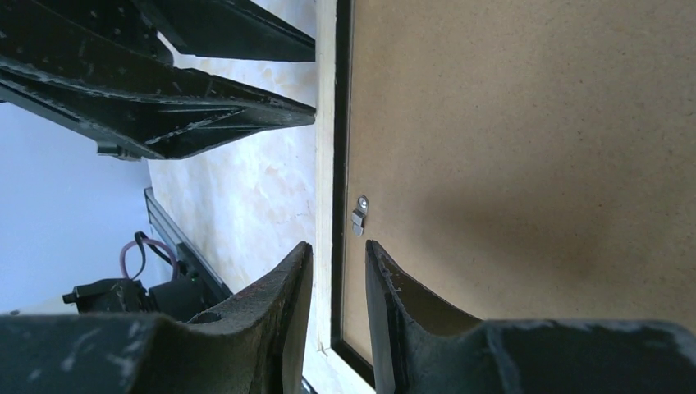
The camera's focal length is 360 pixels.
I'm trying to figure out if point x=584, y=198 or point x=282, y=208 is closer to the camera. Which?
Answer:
Point x=584, y=198
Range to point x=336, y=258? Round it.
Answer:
20 cm
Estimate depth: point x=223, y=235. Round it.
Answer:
39 cm
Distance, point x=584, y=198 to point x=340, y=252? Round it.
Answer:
13 cm
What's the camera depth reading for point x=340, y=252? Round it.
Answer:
20 cm
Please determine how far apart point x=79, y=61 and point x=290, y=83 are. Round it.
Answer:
13 cm
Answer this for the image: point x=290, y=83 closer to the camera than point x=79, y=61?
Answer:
No
